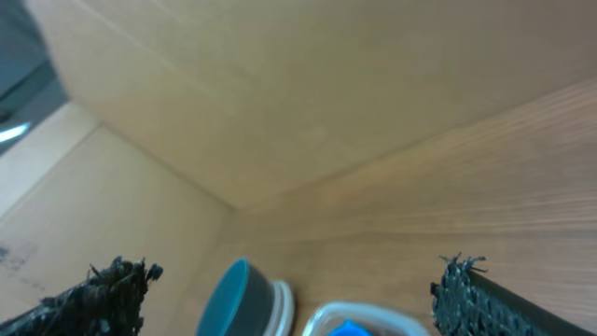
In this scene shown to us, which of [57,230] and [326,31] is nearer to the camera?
[326,31]

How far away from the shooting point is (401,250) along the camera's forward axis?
37.5 centimetres

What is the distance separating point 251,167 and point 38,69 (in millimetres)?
2109

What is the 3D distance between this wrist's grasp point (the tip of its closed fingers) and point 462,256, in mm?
272

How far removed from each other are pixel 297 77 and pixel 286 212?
0.399 m

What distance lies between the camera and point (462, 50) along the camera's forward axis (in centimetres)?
33.1

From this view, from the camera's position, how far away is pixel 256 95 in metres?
0.563

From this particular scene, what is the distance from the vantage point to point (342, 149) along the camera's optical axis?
23.16 inches

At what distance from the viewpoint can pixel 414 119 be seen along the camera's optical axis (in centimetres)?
44.3

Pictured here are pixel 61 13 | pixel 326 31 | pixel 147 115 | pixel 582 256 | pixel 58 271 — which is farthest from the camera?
pixel 58 271

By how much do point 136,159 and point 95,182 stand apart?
15.8 centimetres

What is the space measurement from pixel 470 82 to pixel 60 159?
1.233 metres

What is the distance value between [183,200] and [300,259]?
80.4 centimetres

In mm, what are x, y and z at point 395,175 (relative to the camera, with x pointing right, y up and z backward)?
(156, -15, -478)

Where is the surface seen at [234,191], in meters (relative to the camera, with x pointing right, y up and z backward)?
(-0.223, -0.091, -1.097)

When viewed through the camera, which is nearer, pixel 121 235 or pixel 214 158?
pixel 214 158

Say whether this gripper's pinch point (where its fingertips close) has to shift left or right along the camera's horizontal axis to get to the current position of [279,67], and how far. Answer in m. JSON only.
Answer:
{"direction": "left", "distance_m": 0.026}

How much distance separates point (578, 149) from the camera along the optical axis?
0.268 m

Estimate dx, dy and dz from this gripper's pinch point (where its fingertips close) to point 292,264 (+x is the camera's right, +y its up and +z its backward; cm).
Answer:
(-0.7, -15.7, -49.7)

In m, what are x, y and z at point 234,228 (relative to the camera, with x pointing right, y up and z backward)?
(-0.232, -0.232, -1.138)

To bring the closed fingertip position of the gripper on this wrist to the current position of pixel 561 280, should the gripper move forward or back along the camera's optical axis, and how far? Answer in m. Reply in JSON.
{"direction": "forward", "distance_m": 0.130}

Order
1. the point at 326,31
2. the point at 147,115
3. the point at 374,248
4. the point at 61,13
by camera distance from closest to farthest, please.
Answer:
the point at 326,31
the point at 374,248
the point at 61,13
the point at 147,115

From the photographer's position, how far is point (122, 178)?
112.4 centimetres

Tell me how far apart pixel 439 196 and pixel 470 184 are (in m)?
0.040

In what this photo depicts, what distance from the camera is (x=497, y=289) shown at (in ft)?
0.240

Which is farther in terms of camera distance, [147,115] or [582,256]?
[147,115]

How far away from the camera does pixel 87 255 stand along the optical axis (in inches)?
41.11
